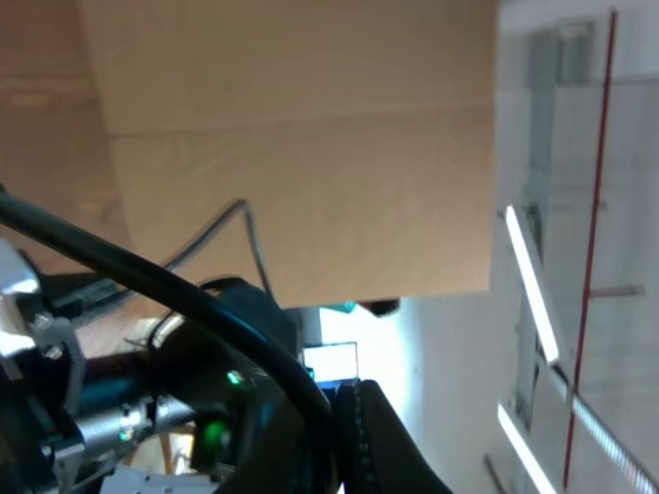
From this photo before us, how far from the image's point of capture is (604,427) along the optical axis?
2.72 m

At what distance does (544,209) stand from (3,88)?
3.20 m

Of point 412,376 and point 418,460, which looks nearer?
point 418,460

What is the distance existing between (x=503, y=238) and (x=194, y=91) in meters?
3.10

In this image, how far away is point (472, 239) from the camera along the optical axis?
0.97 metres

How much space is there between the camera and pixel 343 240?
3.188ft

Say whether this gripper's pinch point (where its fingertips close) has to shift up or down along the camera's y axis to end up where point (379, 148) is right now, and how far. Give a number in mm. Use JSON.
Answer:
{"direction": "up", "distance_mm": 233}

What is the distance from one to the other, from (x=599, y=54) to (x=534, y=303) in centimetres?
166.6

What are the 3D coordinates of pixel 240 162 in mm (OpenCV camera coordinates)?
(-180, -172, 913)

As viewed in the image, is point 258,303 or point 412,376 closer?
point 258,303

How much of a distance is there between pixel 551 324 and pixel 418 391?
4.598 ft

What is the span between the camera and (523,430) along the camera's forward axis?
349.8cm

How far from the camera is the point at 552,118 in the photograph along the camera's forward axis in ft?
9.87

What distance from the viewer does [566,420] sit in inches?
137.59

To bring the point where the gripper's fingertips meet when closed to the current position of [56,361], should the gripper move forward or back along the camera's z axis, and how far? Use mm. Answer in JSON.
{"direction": "forward", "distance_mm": 118}

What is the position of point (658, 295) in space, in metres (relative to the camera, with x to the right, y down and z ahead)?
(2.300, 0.341, 3.065)

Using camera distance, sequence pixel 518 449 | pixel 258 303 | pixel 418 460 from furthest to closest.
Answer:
pixel 518 449 → pixel 258 303 → pixel 418 460

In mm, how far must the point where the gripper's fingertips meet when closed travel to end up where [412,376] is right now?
4015

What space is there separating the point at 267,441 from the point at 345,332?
373.7 centimetres

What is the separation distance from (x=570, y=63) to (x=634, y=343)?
2065 millimetres

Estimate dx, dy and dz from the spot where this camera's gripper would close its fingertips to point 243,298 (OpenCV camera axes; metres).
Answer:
(-0.052, -0.003, 0.177)

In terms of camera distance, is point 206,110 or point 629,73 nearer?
point 206,110

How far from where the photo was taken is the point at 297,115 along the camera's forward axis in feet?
2.90

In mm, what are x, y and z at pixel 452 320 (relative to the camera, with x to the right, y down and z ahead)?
(1027, 613, 3713)

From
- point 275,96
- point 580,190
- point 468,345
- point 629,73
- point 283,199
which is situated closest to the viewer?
point 275,96

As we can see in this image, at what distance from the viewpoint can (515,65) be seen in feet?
10.35

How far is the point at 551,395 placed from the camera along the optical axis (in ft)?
11.35
